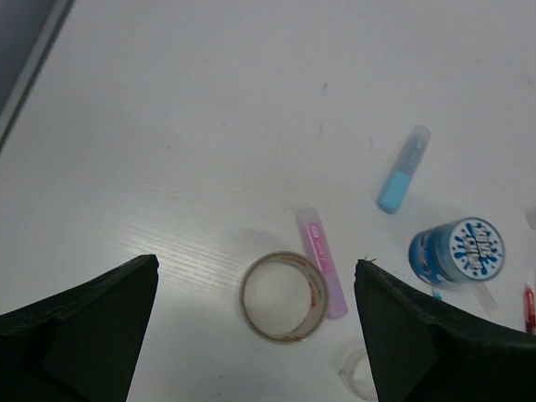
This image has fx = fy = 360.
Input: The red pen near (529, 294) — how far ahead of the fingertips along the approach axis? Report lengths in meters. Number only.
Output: 0.130
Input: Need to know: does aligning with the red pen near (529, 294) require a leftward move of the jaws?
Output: No
